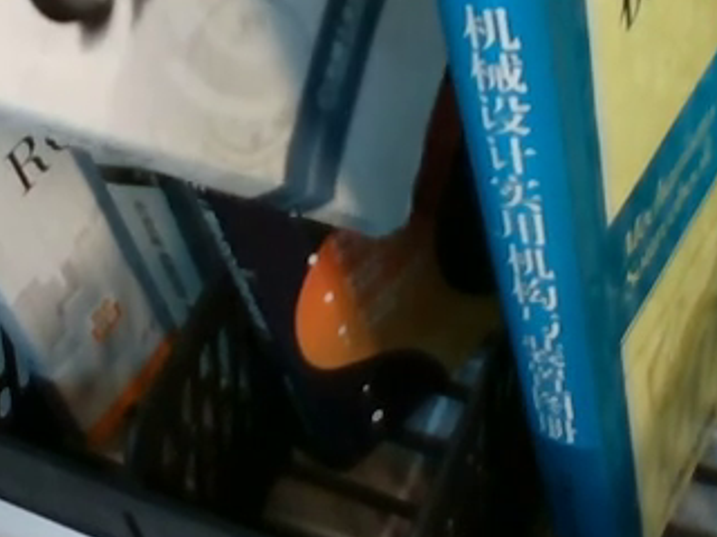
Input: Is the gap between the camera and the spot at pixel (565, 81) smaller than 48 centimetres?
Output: Yes.
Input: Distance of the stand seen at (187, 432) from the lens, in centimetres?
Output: 39.2
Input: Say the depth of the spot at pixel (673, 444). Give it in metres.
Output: 0.409
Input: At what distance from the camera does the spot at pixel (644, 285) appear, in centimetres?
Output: 34.5
